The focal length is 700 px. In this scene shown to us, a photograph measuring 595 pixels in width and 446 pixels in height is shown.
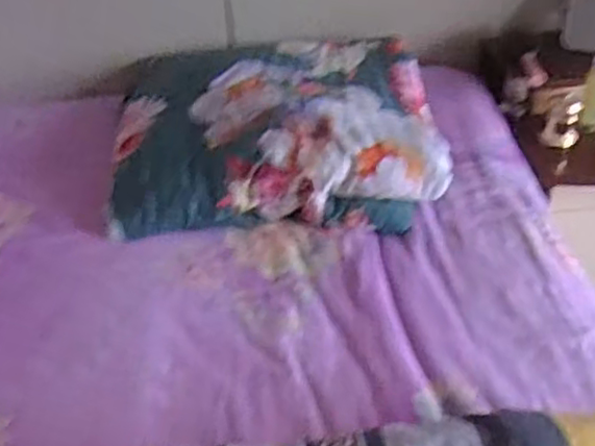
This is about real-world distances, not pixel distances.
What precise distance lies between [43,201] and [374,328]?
64.7 centimetres

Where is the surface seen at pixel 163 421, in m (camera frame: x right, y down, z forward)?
(-0.165, 0.243, 0.857)

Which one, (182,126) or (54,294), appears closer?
(54,294)

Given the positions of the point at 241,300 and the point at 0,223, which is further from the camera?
the point at 0,223

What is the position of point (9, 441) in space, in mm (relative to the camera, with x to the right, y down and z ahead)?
(-341, 259, 828)

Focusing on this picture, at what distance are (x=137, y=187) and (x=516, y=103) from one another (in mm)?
748

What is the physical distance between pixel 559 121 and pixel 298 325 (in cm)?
64.7

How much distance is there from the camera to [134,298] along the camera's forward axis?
3.340 feet

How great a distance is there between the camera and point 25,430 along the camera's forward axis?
83.4 cm

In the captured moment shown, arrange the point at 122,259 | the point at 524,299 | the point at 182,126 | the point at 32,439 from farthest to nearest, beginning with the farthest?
the point at 182,126 → the point at 122,259 → the point at 524,299 → the point at 32,439

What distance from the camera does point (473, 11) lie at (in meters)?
1.502

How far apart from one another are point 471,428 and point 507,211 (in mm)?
474

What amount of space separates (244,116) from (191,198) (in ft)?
0.556

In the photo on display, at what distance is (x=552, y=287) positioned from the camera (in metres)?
0.989

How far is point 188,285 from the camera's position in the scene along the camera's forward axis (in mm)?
1042

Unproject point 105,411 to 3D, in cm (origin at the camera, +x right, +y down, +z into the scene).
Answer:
(-23.6, 23.1, 86.0)

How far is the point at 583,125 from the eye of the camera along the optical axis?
1295mm

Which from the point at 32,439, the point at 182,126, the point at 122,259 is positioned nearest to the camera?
the point at 32,439

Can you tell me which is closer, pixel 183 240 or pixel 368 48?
pixel 183 240

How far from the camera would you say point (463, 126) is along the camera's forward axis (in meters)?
1.250

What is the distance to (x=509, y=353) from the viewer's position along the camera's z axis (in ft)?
2.932

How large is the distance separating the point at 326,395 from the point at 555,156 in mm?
725

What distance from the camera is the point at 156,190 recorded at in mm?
1156
